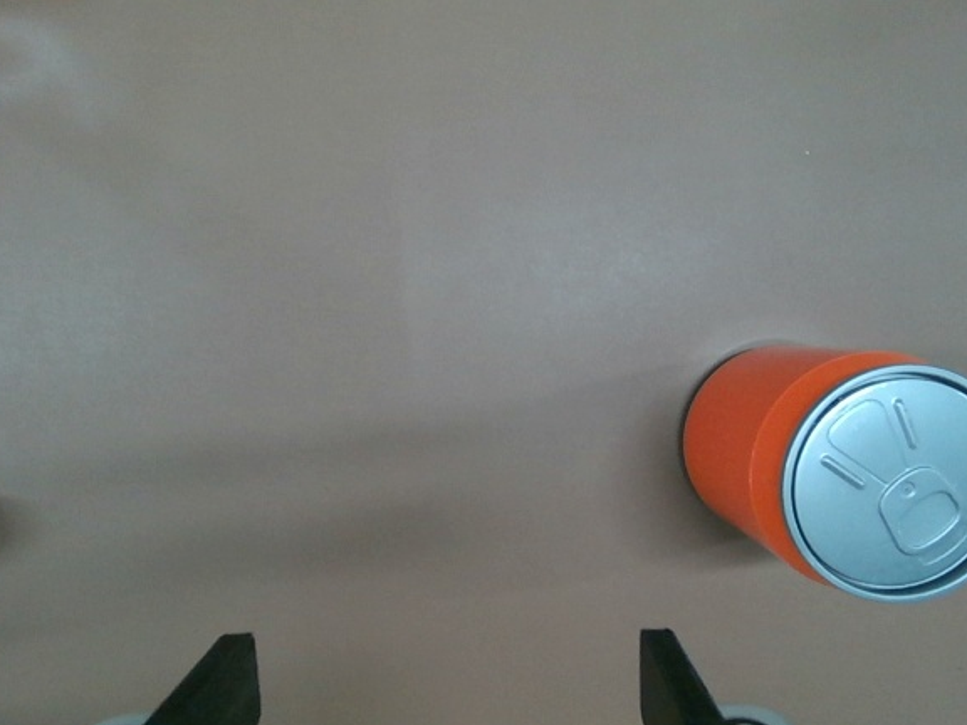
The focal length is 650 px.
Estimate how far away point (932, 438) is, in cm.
43.4
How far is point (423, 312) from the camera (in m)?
0.625
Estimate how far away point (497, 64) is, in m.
0.597
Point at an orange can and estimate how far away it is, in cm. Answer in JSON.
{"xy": [867, 464], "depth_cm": 43.7}
